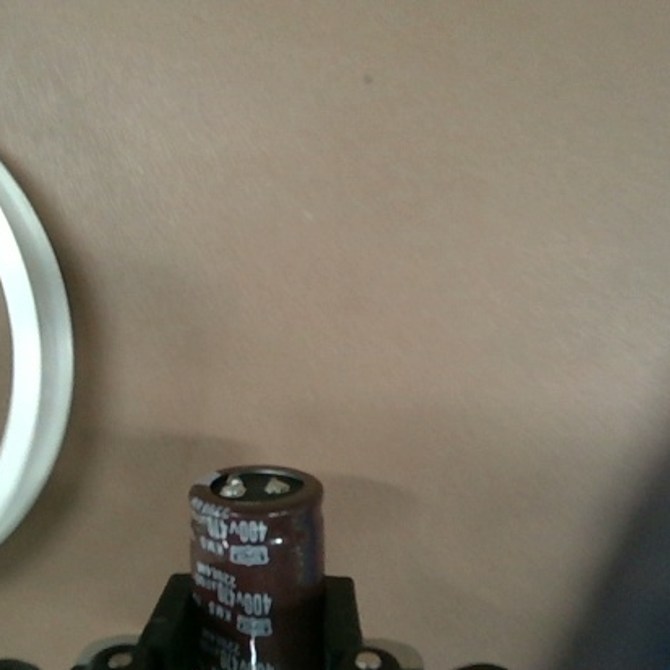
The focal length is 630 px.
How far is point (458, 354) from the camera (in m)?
0.181
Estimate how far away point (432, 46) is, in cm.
17.0
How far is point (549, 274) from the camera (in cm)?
17.7
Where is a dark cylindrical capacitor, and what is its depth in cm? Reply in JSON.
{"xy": [258, 583], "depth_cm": 13.1}
